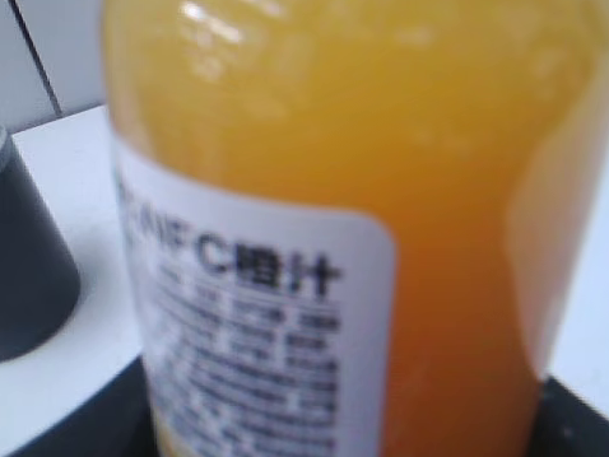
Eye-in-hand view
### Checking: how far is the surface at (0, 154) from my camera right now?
Looks like 211 mm.

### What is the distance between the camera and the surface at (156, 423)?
The camera is 80 mm from the surface at (156, 423).

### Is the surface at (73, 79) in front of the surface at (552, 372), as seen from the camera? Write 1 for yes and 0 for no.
0

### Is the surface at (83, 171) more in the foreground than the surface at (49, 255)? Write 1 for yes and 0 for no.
0

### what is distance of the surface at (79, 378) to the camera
Maybe 236 mm.

